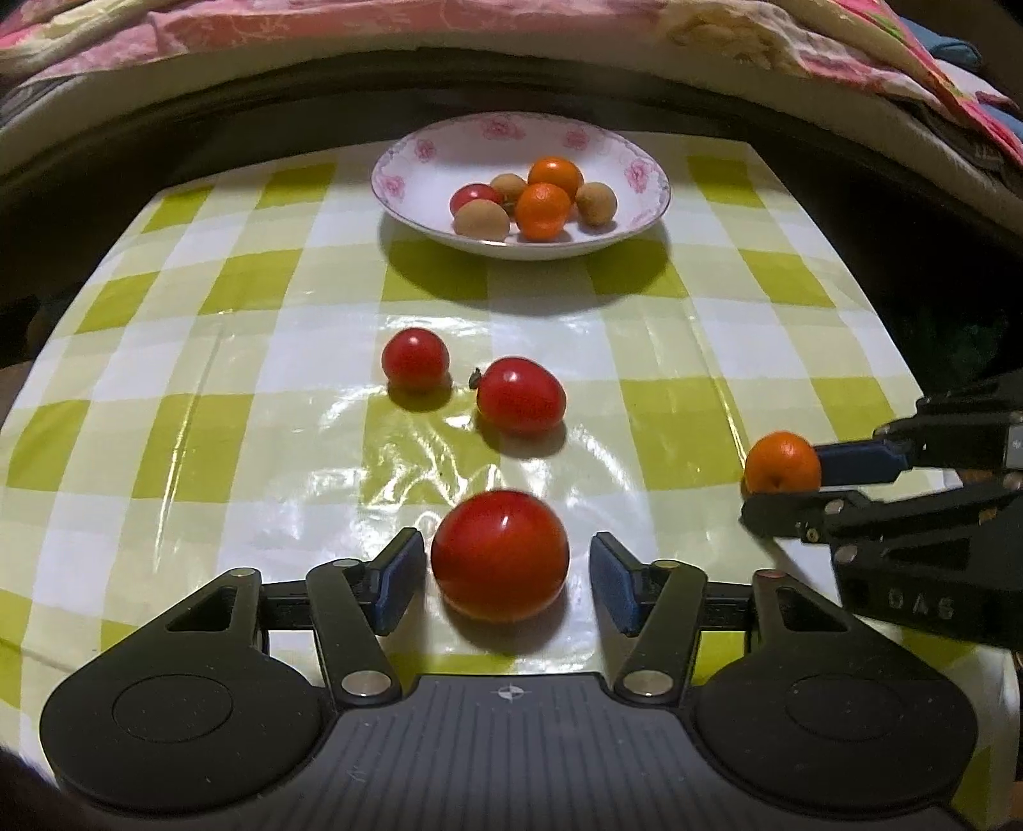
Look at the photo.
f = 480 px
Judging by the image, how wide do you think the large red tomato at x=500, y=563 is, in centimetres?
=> 4.0 centimetres
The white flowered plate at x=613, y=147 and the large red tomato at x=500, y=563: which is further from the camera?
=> The white flowered plate
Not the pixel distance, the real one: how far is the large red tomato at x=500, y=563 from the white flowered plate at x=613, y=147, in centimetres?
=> 30.0 centimetres
